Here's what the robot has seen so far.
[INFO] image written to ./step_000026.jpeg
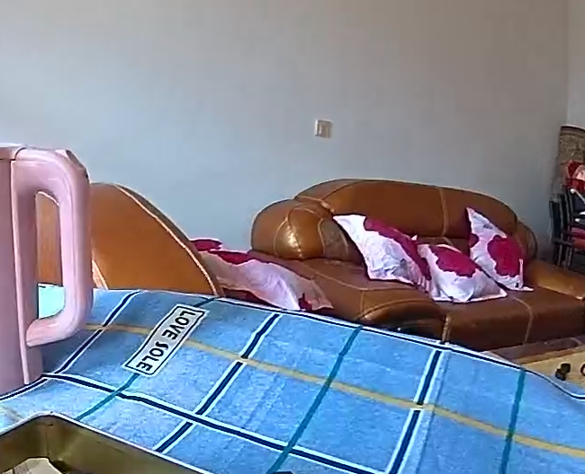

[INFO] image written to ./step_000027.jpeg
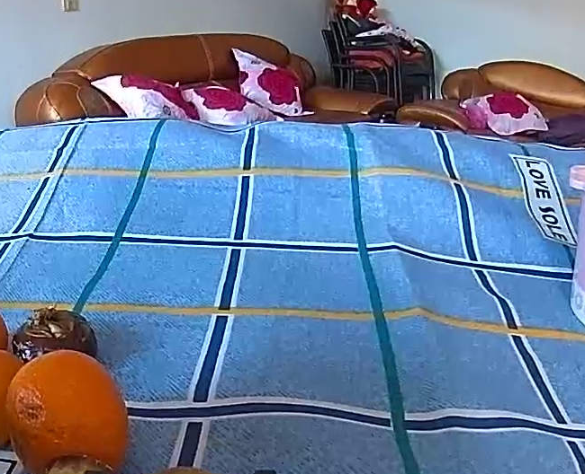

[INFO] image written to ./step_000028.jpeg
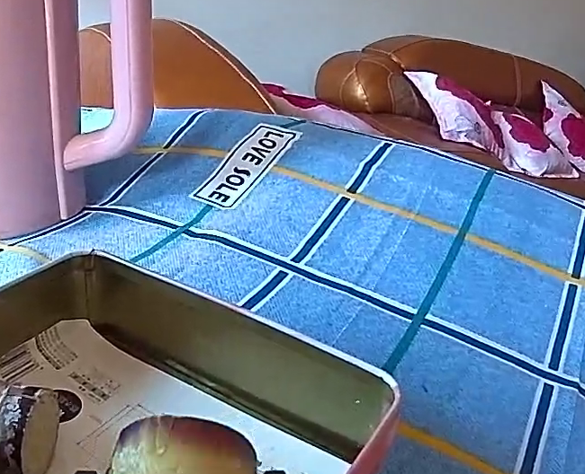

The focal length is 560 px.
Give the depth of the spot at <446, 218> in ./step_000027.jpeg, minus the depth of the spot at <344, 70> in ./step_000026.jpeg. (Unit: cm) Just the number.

-257

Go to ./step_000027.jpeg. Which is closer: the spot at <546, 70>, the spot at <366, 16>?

spot at <546, 70>

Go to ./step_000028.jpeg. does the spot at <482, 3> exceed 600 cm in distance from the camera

No.

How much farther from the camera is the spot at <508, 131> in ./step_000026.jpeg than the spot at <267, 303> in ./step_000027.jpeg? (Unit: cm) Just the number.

349

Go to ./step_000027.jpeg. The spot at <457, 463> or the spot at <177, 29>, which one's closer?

spot at <457, 463>

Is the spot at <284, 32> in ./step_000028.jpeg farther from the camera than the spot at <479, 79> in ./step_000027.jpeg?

No.

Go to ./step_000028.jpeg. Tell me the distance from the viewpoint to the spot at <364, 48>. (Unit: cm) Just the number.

258

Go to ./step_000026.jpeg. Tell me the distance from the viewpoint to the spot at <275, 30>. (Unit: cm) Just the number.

268

